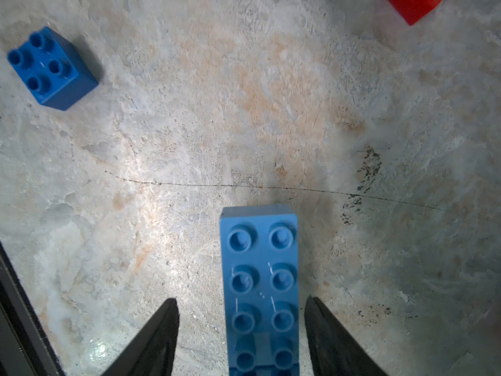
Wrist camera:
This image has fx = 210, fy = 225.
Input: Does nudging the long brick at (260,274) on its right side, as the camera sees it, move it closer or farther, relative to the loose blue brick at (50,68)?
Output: Closer.
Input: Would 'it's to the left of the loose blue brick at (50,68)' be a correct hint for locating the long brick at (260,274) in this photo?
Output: No.
